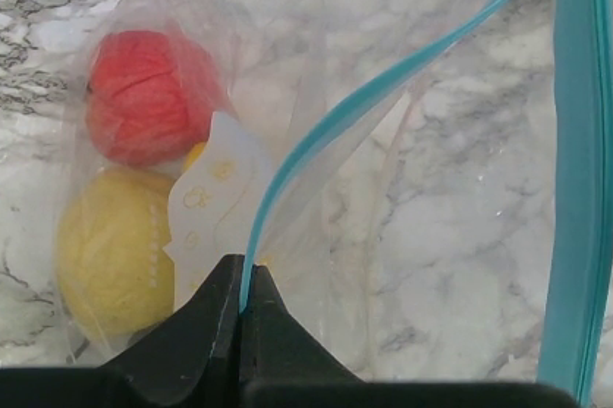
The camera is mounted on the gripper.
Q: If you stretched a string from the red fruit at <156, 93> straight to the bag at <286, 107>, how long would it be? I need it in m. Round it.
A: About 0.10 metres.
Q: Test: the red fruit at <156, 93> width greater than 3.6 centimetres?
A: Yep.
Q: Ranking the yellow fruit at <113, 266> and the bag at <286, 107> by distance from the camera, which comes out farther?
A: The bag.
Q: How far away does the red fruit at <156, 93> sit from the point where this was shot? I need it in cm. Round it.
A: About 26 centimetres.
